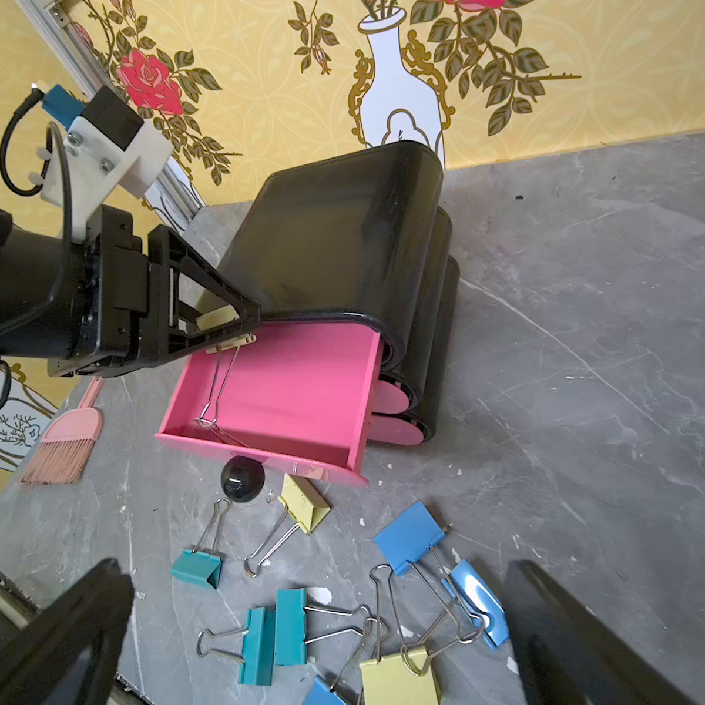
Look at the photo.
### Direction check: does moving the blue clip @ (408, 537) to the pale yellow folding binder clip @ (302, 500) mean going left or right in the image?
left

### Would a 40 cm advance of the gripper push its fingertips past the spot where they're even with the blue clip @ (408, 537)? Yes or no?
yes

